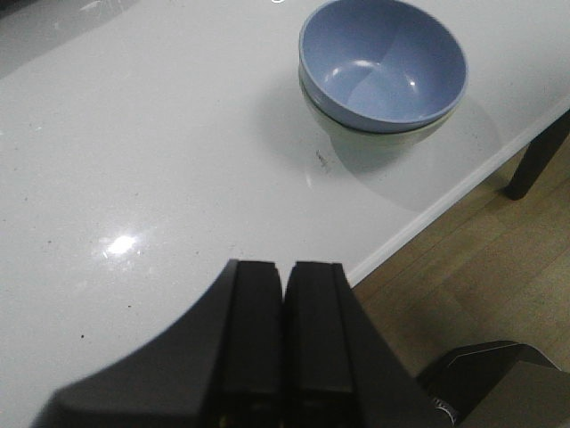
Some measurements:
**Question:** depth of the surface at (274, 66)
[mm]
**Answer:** The depth is 435 millimetres.

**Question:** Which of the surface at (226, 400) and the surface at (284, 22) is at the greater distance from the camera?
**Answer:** Probably the surface at (284, 22).

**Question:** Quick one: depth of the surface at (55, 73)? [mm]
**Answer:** Looks like 450 millimetres.

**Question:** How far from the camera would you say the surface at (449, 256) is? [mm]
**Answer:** About 1102 millimetres from the camera.

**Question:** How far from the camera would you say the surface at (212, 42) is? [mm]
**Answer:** The camera is 457 millimetres from the surface at (212, 42).

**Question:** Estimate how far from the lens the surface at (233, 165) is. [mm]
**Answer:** Its depth is about 382 millimetres.

